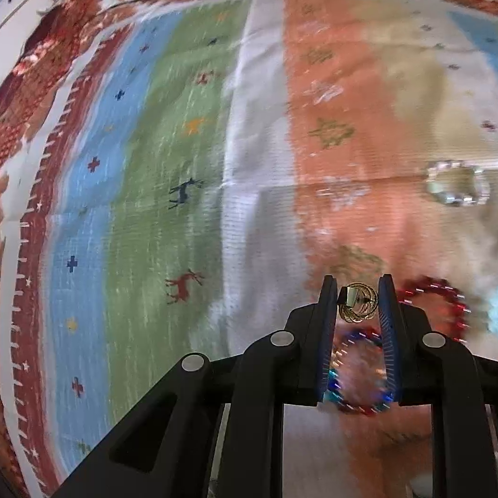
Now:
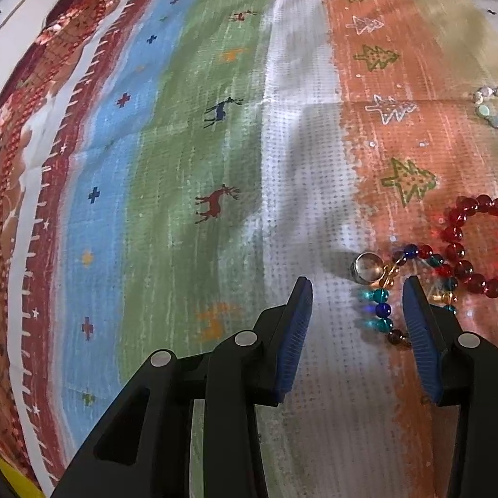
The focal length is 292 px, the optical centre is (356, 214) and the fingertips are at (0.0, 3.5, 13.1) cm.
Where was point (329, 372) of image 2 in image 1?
[291, 436]
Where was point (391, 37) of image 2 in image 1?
[348, 107]
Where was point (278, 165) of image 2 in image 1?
[237, 253]
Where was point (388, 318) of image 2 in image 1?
[337, 391]
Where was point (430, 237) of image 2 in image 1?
[375, 320]
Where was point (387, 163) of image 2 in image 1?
[337, 251]
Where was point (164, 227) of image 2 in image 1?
[140, 305]
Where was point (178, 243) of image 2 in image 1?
[153, 320]
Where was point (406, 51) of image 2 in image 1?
[361, 123]
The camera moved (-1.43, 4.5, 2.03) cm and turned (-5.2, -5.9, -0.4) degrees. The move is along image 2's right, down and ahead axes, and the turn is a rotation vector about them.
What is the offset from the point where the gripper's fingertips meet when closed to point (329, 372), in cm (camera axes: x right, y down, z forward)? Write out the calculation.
Match in image 1: (291, 436)
Lens distortion: too large to triangulate
Depth by eye: about 15.4 cm
Right of the camera: about -1.6 cm
Down from the camera: about 9.3 cm
From the fingertips = (right, down, depth) - fingertips = (-1.6, 9.3, 15.4) - (0.0, 3.5, 13.1) = (-1.6, 5.8, 2.3) cm
Between the fingers? no
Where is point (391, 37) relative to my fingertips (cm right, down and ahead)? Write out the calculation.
Match in image 1: (348, 107)
Lens distortion: too large to triangulate
Depth by eye: about 26.4 cm
Right of the camera: about 3.6 cm
Down from the camera: about -18.5 cm
From the fingertips = (right, down, depth) - fingertips = (3.6, -18.5, 26.4) - (0.0, 3.5, 13.1) = (3.6, -22.0, 13.3) cm
Between the fingers? no
